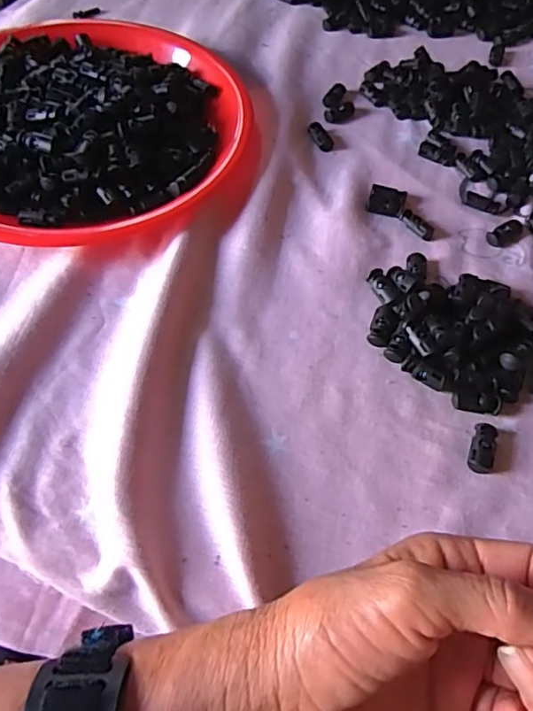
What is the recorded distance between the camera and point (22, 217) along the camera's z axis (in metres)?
0.375

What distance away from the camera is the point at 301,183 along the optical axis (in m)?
0.422

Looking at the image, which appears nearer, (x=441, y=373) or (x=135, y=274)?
(x=441, y=373)

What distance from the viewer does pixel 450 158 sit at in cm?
44.6

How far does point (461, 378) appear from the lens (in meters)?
0.344

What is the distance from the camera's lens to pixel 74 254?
37.8 cm

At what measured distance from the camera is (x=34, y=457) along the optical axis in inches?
12.51

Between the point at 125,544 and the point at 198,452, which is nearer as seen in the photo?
the point at 125,544

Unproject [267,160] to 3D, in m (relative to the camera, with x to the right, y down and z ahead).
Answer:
(0.001, -0.152, 0.423)

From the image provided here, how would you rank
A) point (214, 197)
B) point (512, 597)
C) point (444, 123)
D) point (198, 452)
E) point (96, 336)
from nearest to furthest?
point (512, 597)
point (198, 452)
point (96, 336)
point (214, 197)
point (444, 123)

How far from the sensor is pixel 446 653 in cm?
25.7

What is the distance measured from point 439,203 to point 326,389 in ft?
0.611

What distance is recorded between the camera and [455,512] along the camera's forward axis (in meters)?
0.314

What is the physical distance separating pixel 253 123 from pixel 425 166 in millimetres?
143

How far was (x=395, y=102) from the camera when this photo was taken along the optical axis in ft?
1.561

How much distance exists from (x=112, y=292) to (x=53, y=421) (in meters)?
0.092

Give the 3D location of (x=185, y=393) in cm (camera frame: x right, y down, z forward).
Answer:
(-4.7, 2.0, 33.9)

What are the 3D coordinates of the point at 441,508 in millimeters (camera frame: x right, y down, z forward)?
(95, 81, 315)

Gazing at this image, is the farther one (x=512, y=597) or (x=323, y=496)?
(x=323, y=496)

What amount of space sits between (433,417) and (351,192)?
0.601 feet

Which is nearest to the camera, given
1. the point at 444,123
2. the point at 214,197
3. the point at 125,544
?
the point at 125,544

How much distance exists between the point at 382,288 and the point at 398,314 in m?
0.024

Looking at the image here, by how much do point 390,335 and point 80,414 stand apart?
0.633 feet
